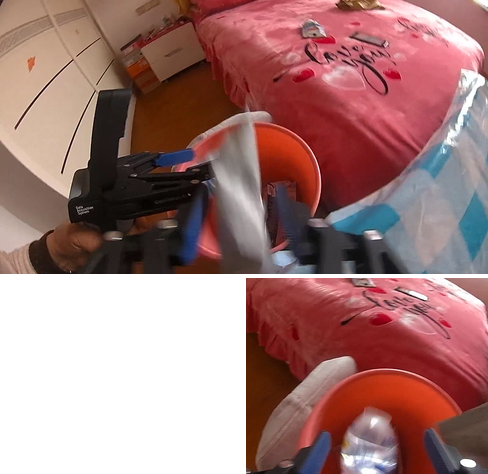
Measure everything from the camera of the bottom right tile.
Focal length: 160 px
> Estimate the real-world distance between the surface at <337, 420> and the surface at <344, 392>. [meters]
~0.042 meters.
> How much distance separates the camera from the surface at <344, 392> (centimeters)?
~18.1 centimeters.
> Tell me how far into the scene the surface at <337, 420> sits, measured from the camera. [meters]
~0.195 meters.
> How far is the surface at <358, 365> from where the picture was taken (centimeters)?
~35.4 centimeters.
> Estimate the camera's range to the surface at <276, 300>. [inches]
~18.9 inches.
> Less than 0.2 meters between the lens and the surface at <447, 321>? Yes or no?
No.
